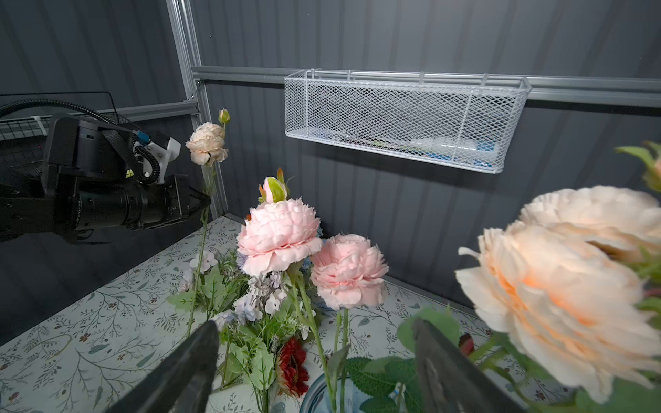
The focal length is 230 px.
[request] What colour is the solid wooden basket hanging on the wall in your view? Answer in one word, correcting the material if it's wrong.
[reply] Metal
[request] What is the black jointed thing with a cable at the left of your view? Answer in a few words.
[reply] A robot arm
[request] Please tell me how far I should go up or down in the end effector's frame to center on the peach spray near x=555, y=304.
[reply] Up 11 millimetres.
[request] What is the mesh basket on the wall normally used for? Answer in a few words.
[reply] Storing small items
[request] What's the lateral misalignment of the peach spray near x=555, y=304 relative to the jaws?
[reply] Right 96 millimetres.
